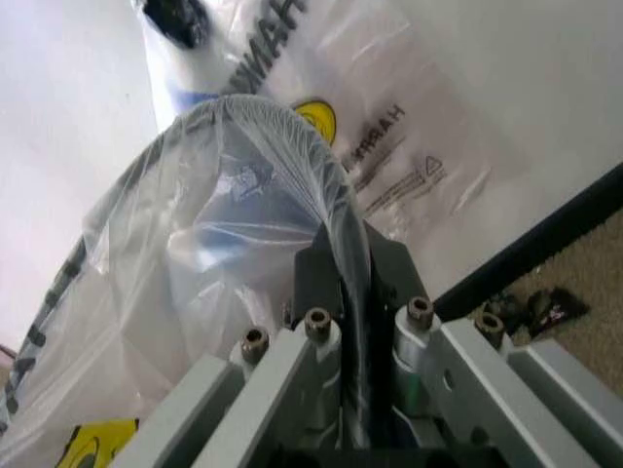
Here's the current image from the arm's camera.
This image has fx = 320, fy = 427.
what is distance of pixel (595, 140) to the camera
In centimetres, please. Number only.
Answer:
37.5
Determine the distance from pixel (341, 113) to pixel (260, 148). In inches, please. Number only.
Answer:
9.0
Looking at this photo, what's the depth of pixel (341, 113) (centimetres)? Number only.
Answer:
35.3
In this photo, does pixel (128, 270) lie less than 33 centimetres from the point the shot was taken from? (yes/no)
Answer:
yes
